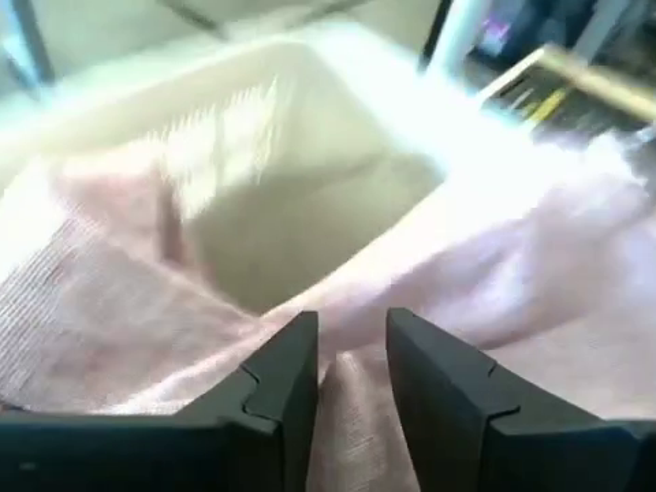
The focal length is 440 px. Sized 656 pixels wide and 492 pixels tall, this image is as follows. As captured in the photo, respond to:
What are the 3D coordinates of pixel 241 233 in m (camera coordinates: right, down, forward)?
(-0.044, -0.006, 0.220)

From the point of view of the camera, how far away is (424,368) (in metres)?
0.078

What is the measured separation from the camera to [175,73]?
165 mm

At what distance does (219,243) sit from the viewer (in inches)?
8.55

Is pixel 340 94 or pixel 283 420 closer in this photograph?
pixel 283 420

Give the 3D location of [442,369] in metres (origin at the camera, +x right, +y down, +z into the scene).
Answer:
(0.018, 0.020, 0.072)

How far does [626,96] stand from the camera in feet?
2.227

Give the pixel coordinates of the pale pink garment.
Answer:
(353, 418)

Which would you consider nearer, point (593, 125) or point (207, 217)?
point (207, 217)

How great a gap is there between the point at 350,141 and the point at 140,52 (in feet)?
7.127

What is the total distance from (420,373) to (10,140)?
14.1cm

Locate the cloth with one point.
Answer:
(71, 328)

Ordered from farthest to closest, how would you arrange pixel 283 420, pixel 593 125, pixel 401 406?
pixel 593 125, pixel 401 406, pixel 283 420

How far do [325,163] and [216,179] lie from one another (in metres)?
0.054

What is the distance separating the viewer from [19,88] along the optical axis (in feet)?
5.642

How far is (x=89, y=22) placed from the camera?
2099mm

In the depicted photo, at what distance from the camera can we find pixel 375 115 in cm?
20.0

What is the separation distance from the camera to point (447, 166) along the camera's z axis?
189 millimetres
